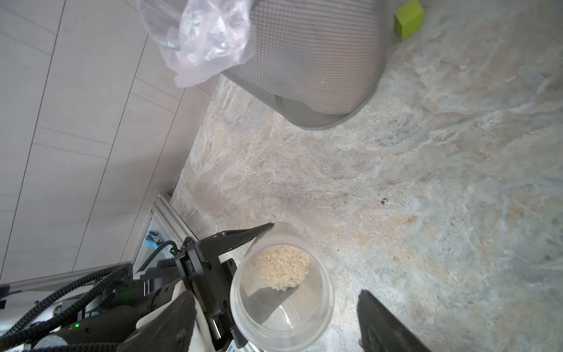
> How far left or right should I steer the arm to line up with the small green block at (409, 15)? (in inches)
8 in to the right.
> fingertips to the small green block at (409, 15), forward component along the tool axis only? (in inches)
13 in.
